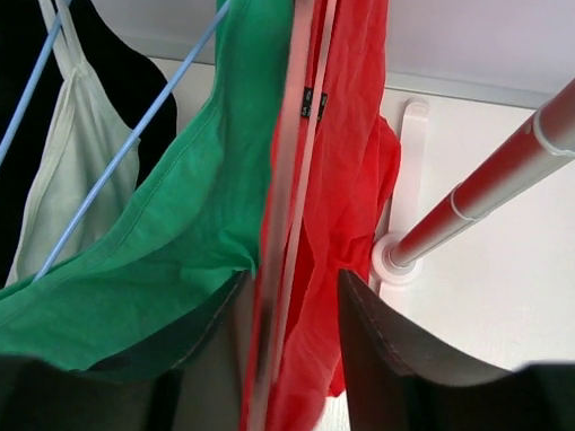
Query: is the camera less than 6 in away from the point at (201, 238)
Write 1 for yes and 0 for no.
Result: 0
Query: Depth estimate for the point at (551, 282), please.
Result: 19.1 in
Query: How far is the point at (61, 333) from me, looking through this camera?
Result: 8.8 in
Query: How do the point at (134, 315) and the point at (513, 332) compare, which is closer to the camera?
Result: the point at (134, 315)
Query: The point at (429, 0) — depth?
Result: 16.9 in
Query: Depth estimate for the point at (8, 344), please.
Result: 7.8 in
